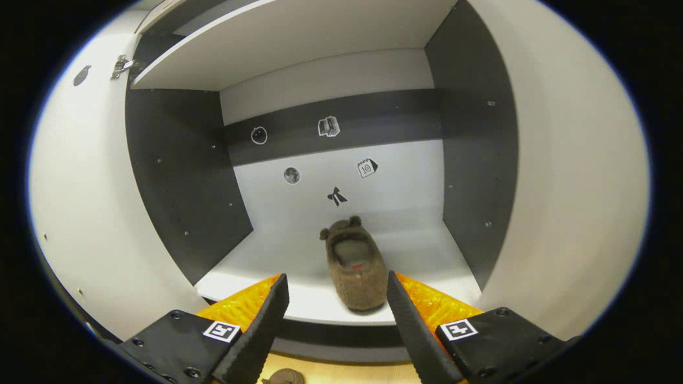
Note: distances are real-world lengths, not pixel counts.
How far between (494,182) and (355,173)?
0.29 m

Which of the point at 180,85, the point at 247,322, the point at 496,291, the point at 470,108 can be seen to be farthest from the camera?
the point at 180,85

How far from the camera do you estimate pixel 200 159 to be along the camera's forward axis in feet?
1.21

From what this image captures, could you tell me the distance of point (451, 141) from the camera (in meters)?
0.34

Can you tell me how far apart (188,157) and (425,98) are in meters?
0.51

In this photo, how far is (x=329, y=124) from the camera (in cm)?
41.7

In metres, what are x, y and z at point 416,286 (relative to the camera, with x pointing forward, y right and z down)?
(0.116, 0.049, 0.070)

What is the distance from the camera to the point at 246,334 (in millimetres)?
64

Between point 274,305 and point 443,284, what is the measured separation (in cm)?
25.9

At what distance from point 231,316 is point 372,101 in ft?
1.43

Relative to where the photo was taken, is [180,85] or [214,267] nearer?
[180,85]

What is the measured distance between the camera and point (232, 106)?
1.381ft

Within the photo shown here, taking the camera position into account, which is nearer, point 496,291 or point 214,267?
point 496,291

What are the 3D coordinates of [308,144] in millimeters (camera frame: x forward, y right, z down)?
(440, -72, -118)

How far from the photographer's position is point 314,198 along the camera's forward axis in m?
0.48

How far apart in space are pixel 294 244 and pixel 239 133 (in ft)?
1.08

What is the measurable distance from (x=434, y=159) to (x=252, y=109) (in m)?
0.43

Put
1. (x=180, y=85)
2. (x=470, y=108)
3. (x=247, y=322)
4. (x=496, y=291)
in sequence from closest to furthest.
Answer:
(x=247, y=322), (x=496, y=291), (x=470, y=108), (x=180, y=85)

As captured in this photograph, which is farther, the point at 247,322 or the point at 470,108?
the point at 470,108

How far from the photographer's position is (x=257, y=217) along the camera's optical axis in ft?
1.74

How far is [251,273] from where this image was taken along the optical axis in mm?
348

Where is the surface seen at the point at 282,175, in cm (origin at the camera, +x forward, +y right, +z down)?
(47.4, -13.9, -4.4)

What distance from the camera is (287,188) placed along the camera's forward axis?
0.48 metres
